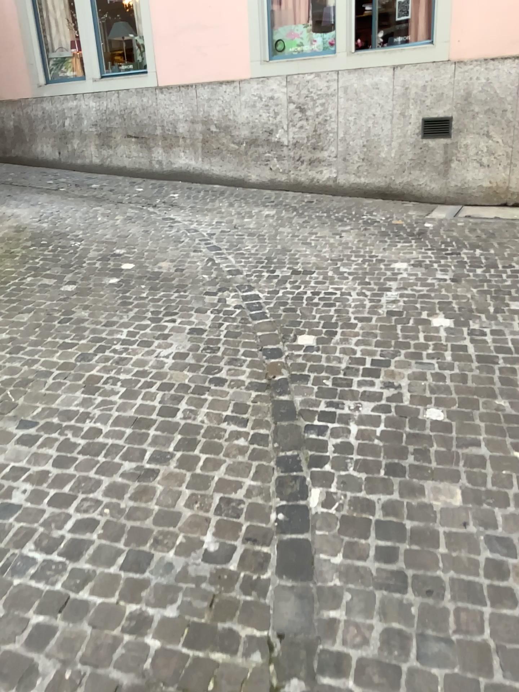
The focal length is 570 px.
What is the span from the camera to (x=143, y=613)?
167cm

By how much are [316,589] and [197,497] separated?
0.57m

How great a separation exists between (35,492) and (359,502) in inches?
47.3

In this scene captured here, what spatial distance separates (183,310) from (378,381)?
1.41 m

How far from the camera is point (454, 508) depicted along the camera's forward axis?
1.98m

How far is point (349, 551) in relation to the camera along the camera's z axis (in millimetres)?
1843

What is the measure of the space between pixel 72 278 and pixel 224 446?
235 centimetres

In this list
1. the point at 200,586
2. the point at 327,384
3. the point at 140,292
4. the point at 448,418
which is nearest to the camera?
the point at 200,586

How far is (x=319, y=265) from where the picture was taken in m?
4.32

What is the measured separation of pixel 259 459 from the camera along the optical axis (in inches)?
90.1

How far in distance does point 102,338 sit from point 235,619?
2.02 metres

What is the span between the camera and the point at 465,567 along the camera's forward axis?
68.9 inches

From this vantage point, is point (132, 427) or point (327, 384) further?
point (327, 384)

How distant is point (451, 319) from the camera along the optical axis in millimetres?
3307

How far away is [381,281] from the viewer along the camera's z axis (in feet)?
13.0

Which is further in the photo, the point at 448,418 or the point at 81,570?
the point at 448,418

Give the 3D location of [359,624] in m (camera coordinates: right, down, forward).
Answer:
(0.28, 0.80, 1.61)

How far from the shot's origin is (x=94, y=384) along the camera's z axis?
284 centimetres

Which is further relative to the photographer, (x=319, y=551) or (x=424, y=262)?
(x=424, y=262)

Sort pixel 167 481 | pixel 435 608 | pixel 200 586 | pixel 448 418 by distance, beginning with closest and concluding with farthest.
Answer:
pixel 435 608
pixel 200 586
pixel 167 481
pixel 448 418

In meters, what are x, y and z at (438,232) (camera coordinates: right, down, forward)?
(1.54, -0.91, 4.91)

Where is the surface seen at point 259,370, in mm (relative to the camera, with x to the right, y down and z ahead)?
(6, 163, 2922)

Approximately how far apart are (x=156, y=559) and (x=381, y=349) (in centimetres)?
169
